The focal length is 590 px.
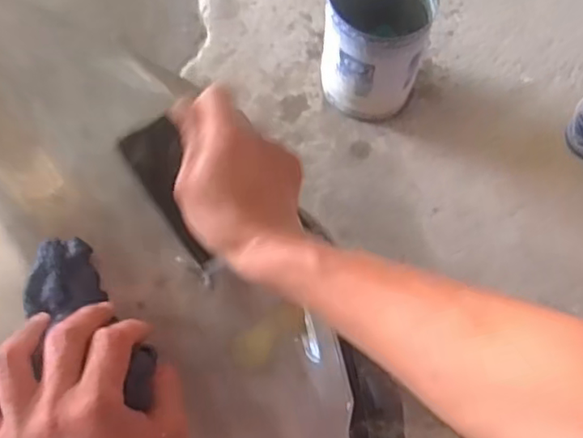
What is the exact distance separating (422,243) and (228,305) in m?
1.103

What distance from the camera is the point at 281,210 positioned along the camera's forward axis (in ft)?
1.427

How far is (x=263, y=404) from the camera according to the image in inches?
17.04

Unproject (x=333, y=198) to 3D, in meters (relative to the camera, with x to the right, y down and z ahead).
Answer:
(0.114, -0.054, 1.600)

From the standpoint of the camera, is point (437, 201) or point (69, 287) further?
point (437, 201)

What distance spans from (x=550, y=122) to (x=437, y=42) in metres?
0.437

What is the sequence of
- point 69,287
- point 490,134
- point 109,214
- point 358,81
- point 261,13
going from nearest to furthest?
point 69,287 → point 109,214 → point 358,81 → point 490,134 → point 261,13

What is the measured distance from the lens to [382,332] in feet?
1.133

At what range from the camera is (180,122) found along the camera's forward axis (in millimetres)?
461

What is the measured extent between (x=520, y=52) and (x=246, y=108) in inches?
36.29

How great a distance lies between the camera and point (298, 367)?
45.2 centimetres

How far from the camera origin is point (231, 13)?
1937 millimetres

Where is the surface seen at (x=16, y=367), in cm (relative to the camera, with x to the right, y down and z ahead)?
(-15.7, 8.5, 35.2)

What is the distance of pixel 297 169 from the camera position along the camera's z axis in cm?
44.9

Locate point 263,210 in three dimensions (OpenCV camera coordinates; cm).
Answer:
(-1.9, -0.5, 41.6)

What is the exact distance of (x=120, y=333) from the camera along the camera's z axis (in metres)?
0.369

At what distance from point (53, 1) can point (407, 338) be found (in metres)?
2.069

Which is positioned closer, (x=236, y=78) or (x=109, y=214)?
(x=109, y=214)

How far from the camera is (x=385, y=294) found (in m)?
0.348

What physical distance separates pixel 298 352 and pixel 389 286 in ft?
0.441

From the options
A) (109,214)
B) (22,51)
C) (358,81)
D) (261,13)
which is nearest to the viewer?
(109,214)

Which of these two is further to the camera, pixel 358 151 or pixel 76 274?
pixel 358 151

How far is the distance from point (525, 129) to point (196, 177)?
1535mm
